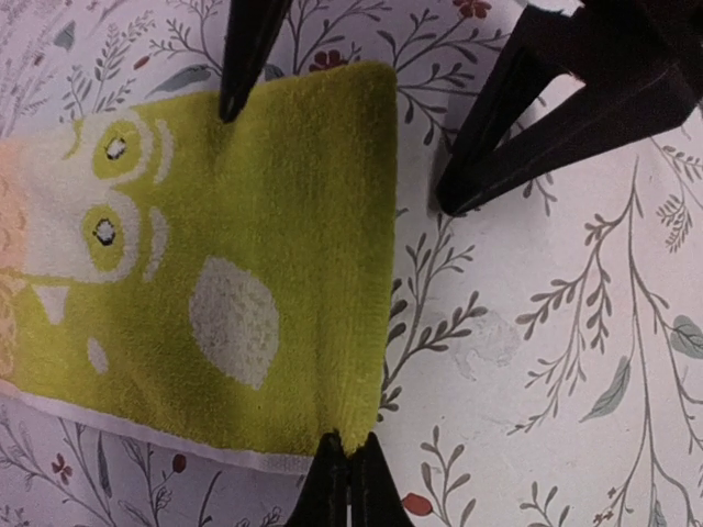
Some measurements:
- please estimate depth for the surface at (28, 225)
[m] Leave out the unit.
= 0.122
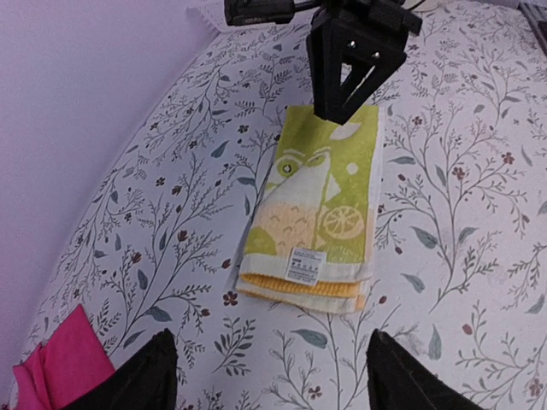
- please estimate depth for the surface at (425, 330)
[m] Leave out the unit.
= 0.211
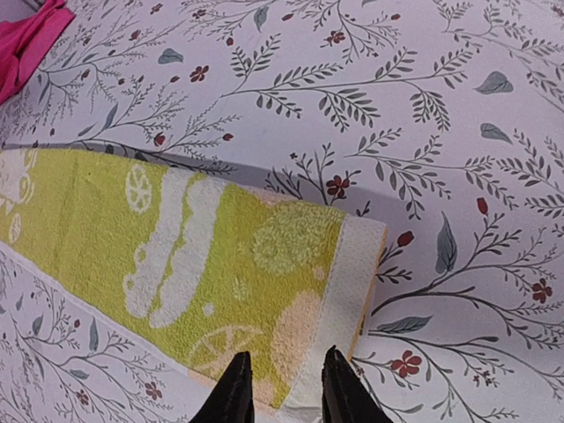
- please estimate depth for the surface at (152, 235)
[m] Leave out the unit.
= 0.182
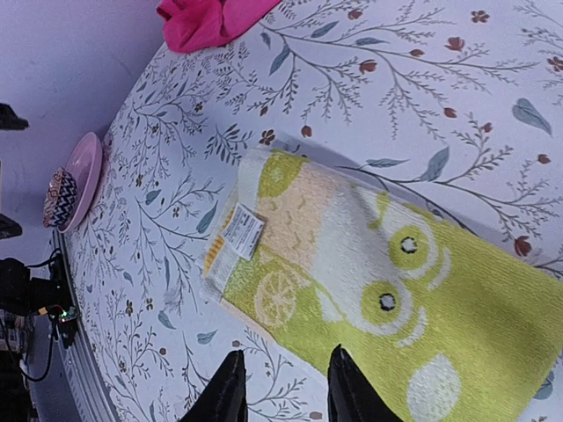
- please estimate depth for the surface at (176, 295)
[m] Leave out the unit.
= 0.266
